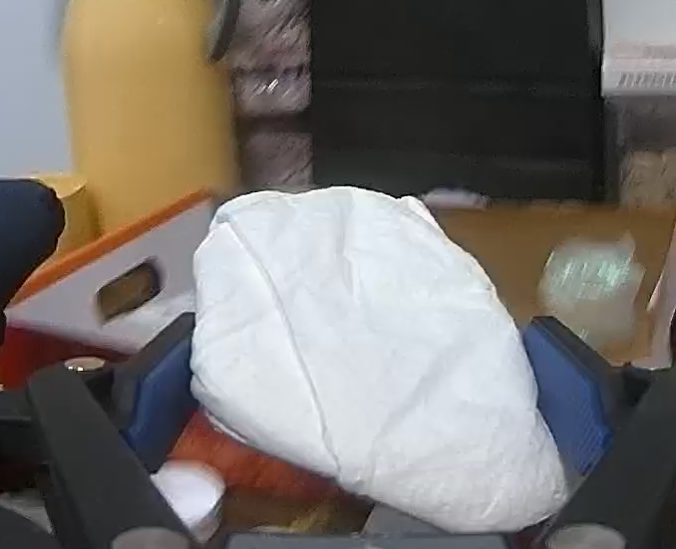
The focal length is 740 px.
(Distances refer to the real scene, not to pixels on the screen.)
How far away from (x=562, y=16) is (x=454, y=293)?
1.532 ft

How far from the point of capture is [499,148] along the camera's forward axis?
595mm

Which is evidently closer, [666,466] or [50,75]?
[666,466]

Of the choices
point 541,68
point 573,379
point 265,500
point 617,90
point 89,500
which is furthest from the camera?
point 541,68

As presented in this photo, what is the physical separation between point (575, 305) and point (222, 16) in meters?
0.33

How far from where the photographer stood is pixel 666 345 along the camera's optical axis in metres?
0.36

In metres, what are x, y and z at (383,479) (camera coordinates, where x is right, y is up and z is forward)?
(0.007, -0.033, 0.117)

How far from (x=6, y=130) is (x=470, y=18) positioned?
75.3 cm

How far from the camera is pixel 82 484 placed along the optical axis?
71 mm

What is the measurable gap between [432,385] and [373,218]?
4.2cm

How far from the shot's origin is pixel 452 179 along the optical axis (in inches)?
24.51

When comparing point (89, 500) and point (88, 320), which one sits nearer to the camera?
point (89, 500)

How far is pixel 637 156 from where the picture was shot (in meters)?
0.54

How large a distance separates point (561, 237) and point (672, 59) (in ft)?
0.62

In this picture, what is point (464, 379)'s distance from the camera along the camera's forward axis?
12.5 centimetres

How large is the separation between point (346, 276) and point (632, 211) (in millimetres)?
334

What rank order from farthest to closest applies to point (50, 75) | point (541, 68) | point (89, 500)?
point (50, 75)
point (541, 68)
point (89, 500)

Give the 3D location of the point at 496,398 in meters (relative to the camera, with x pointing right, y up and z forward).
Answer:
(0.026, -0.021, 0.123)

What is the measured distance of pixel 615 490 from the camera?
6.8cm

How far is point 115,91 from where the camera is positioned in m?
0.54

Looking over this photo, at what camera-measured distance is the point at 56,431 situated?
0.08 metres

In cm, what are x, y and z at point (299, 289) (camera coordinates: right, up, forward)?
(-0.7, -0.3, 13.7)

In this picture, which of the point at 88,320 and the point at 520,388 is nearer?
the point at 520,388
